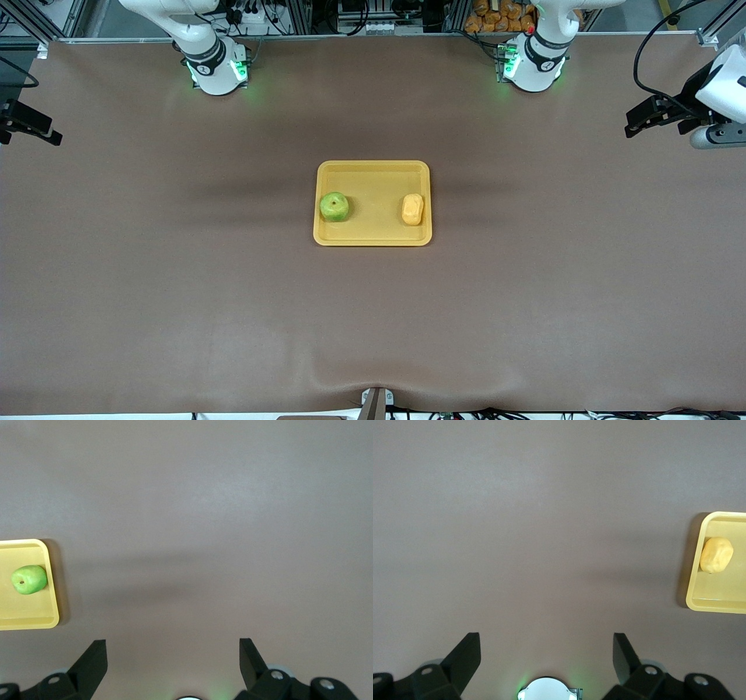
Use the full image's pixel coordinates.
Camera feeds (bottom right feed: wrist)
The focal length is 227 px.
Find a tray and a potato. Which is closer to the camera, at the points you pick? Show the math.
Tray: pixel (723, 602), depth ≈ 60.4 cm
Potato: pixel (715, 554), depth ≈ 53.3 cm
Comparison: 53.3 < 60.4
Closer to the camera: potato
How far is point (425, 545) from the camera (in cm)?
60.4
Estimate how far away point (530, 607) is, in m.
0.63
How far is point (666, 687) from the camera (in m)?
0.10
